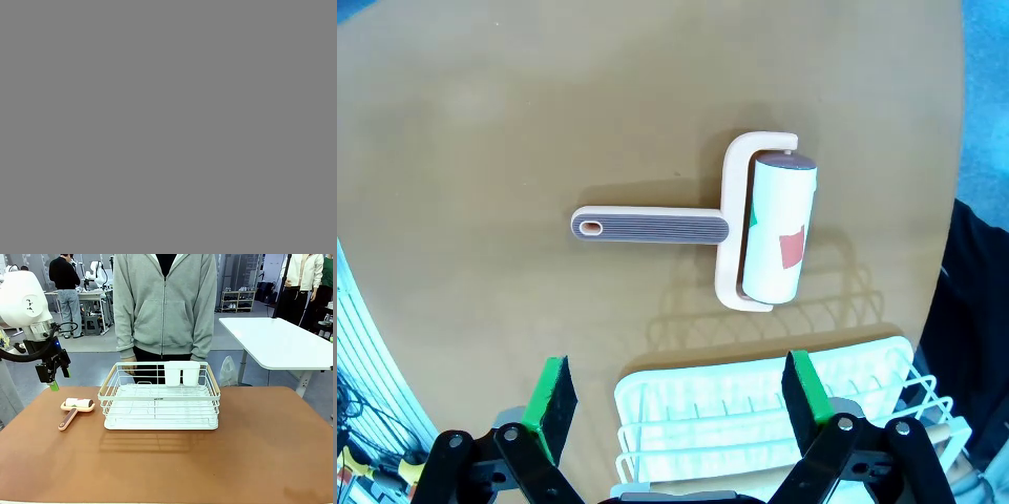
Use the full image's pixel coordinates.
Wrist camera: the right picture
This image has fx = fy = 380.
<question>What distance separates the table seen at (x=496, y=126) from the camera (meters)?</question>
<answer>The camera is 0.247 m from the table seen at (x=496, y=126).</answer>
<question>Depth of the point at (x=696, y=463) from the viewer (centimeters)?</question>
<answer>Roughly 42.1 cm.</answer>
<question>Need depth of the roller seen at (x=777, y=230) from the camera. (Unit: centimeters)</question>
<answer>Roughly 25.1 cm from the viewpoint.</answer>
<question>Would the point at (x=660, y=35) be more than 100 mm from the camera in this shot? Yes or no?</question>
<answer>Yes</answer>
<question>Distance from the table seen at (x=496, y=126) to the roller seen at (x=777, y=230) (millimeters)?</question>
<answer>About 214 mm, straight-line.</answer>
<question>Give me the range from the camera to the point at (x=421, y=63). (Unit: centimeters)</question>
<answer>Maybe 21.8 cm.</answer>
